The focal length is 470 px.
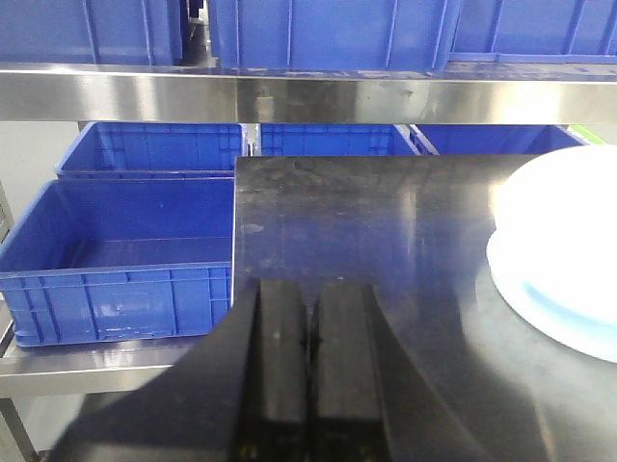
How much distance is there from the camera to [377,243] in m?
0.46

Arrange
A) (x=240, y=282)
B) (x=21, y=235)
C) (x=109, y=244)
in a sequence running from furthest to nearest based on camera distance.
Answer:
(x=109, y=244) > (x=21, y=235) > (x=240, y=282)

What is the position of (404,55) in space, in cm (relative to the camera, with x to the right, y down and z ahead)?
(14.3, -20.1, 61.0)

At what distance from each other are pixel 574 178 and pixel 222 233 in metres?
0.84

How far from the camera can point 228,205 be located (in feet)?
3.52

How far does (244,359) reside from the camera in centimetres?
8.1

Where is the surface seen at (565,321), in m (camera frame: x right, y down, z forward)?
(0.206, 0.084, 0.360)

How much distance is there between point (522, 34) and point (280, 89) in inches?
16.04

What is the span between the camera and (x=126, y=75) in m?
0.54

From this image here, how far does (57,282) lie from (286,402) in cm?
78.5

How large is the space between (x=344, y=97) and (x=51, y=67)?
339mm

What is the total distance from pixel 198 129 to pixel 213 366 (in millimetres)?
1303

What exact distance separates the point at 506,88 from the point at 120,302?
0.68 metres

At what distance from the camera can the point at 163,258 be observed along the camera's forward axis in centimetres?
104.2

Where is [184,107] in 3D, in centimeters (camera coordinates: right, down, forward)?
(-12.8, -12.4, 56.4)

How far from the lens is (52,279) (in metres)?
0.76

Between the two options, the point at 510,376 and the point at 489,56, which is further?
the point at 489,56

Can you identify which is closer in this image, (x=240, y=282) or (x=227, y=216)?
(x=240, y=282)

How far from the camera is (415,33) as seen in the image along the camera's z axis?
59.8 cm

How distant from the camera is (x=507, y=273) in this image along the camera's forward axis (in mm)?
402

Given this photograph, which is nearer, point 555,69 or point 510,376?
point 510,376

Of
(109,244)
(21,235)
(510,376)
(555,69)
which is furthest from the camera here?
(109,244)

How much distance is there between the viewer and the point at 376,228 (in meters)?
0.48
